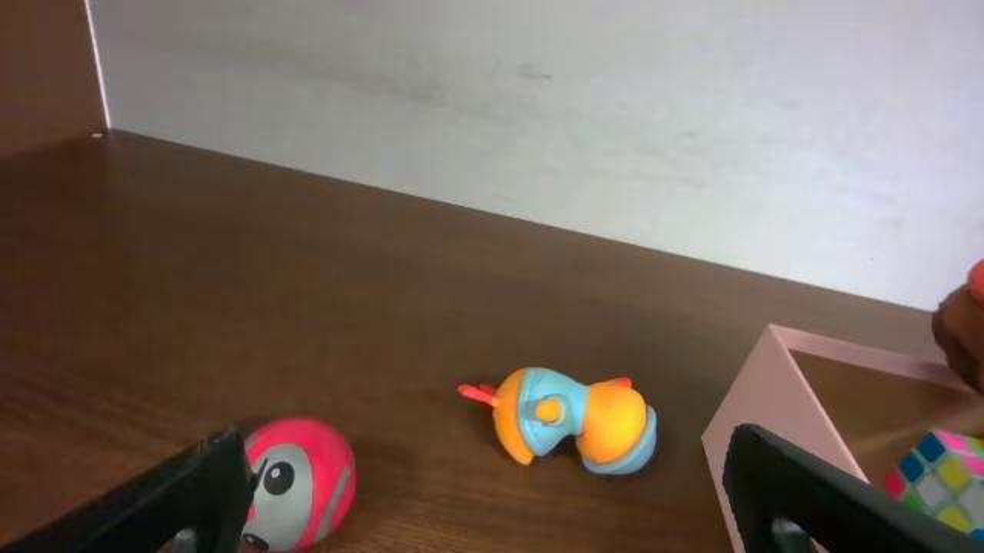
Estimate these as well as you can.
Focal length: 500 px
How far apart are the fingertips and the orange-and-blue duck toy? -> 7.6 inches
